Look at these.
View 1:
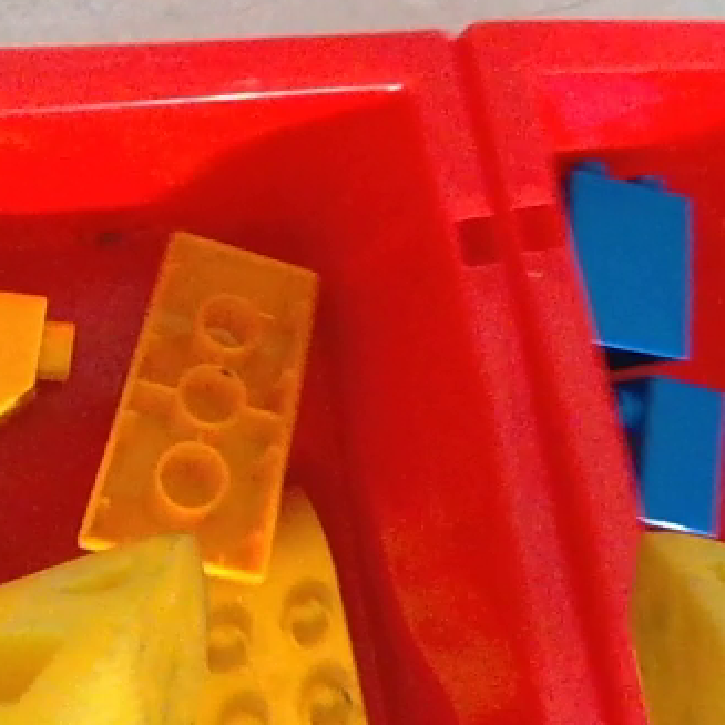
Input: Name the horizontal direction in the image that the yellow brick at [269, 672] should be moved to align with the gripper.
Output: right
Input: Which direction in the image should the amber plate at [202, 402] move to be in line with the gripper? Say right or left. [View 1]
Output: right
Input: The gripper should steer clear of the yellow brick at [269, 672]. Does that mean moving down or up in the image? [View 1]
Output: up
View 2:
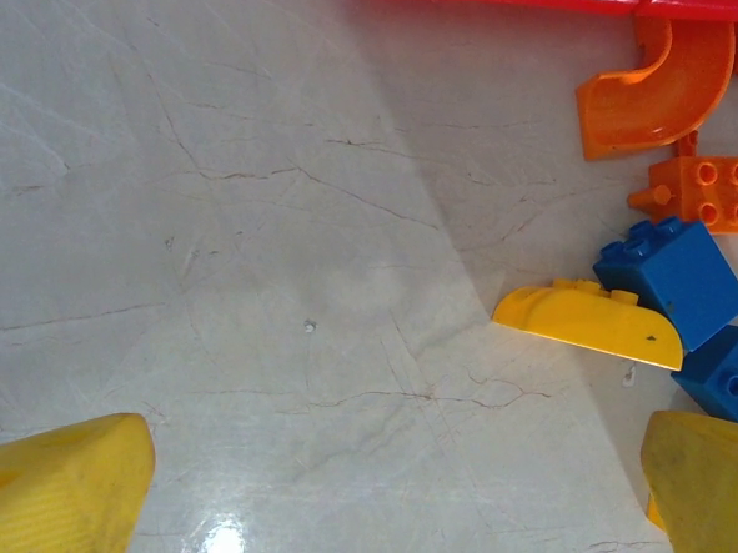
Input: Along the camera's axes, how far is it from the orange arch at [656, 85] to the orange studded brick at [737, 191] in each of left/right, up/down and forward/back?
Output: 3.2 cm right, 4.4 cm down, 0.2 cm back
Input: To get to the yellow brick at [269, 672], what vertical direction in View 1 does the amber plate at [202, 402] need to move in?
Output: down
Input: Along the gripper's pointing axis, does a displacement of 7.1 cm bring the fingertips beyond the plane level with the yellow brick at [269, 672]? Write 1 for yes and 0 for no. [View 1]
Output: 1
